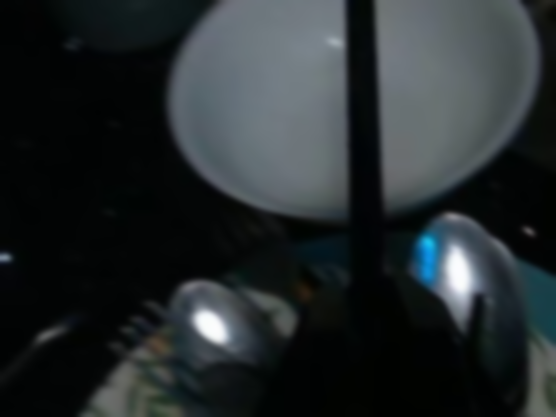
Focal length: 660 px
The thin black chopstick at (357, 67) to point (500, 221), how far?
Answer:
Approximately 17.5 cm.
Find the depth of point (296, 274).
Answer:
Approximately 25.1 cm.
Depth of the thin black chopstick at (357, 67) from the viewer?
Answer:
Approximately 11.8 cm.
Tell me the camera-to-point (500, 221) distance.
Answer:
Approximately 27.1 cm.
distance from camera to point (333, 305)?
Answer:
Approximately 9.2 cm.
